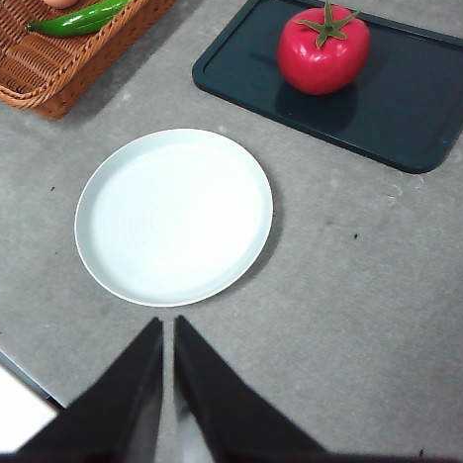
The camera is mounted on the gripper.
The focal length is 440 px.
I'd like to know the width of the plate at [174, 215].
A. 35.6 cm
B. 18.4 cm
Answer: B
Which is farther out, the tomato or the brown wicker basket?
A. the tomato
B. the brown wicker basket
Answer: B
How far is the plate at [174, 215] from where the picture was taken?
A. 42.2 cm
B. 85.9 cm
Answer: A
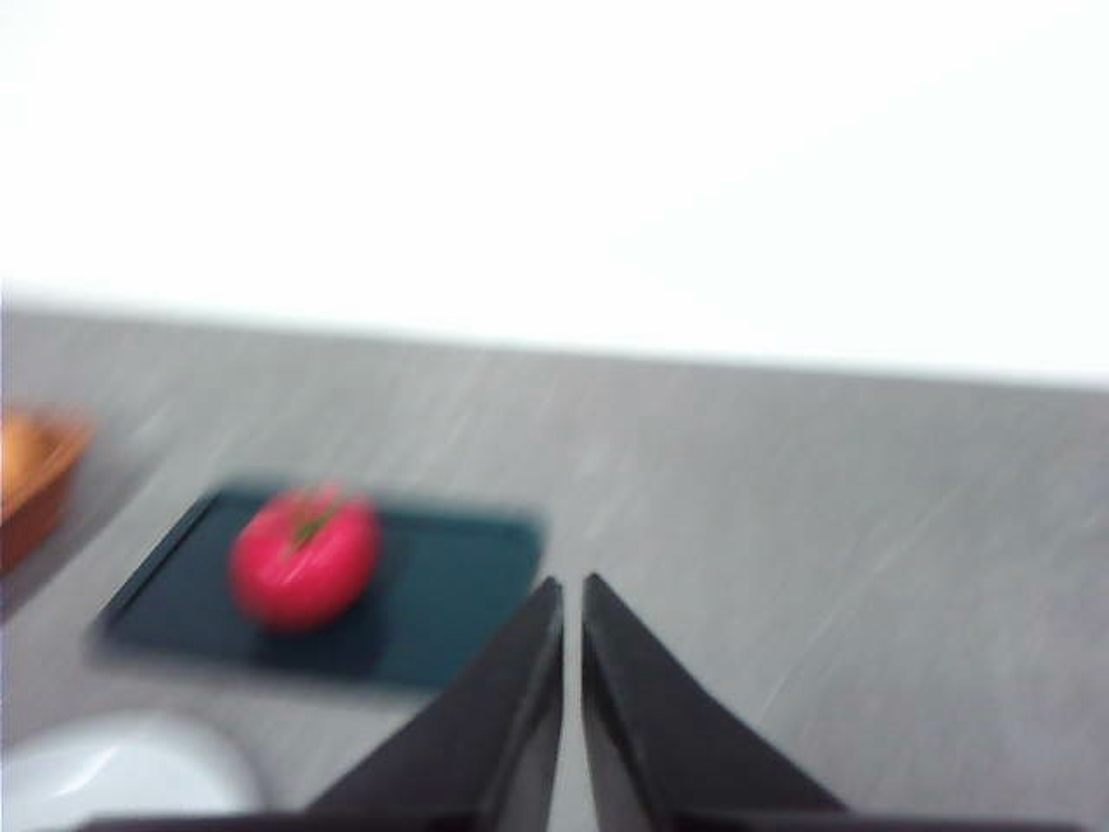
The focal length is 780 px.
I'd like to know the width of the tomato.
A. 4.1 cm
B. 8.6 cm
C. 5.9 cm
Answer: B
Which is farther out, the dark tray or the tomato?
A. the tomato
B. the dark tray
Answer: B
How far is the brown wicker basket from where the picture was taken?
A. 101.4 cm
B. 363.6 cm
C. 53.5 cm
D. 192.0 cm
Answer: C
